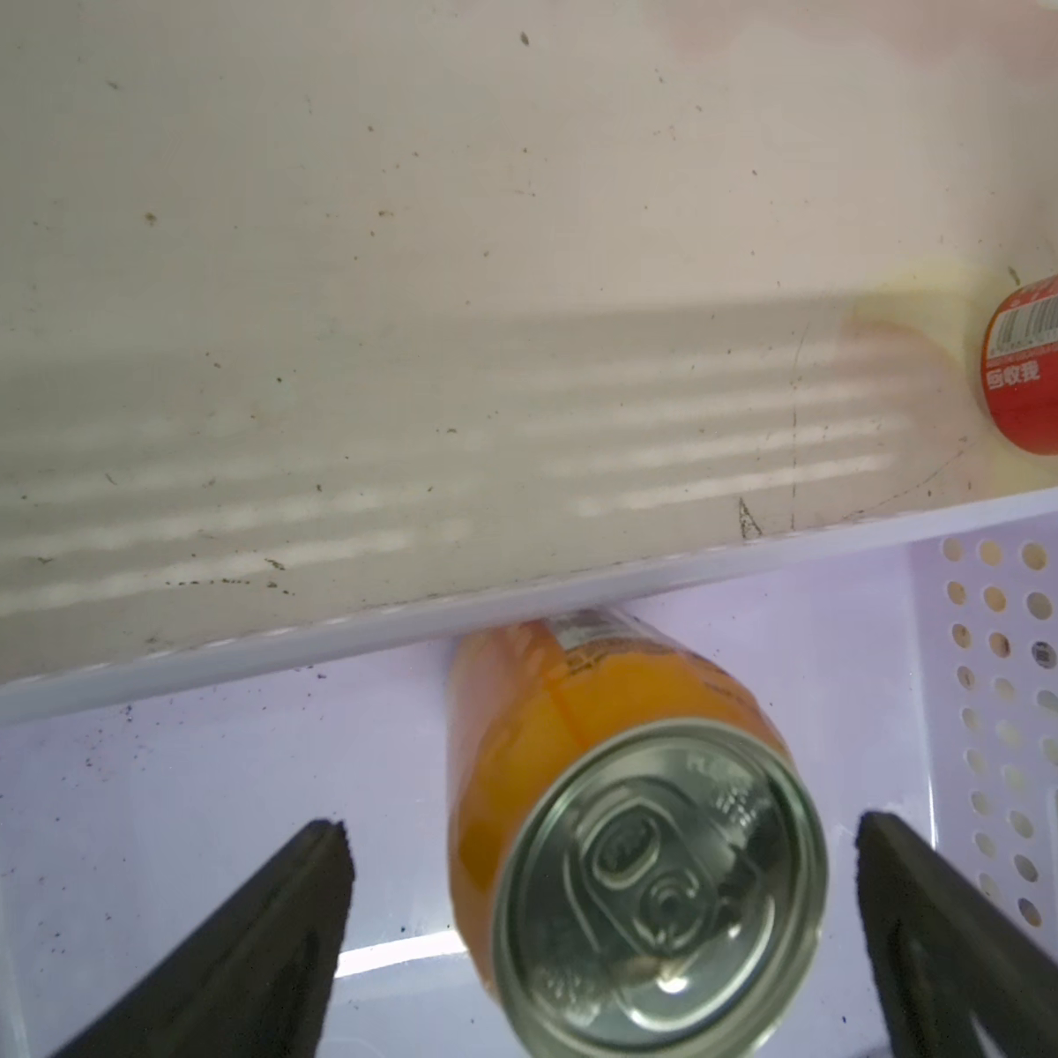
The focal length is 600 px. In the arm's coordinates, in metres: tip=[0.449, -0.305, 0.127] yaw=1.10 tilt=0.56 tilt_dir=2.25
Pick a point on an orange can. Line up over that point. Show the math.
Orange can: pixel (637, 823)
Going straight down, the gripper lands at: (602, 851)
Offset right in the image ≈ 0.004 m
Offset up in the image ≈ 0.007 m
Image right, in the arm's axes = (cos(yaw), sin(yaw)) = (cos(1.10), sin(1.10)) = (0.454, 0.891)
Image up, in the arm's axes = (-sin(yaw), cos(yaw)) = (-0.891, 0.454)
Move = offset right × image right + offset up × image up = 0.004 × (0.454, 0.891) + 0.007 × (-0.891, 0.454) = (-0.004, 0.007) m
New position = tip + move = (0.449, -0.305) + (-0.004, 0.007) = (0.445, -0.298) m
Length of the move = √((-0.004)² + 0.007²) = 0.008 m
Lined up already (within 0.02 m)? 0.008 < 0.02, so yes
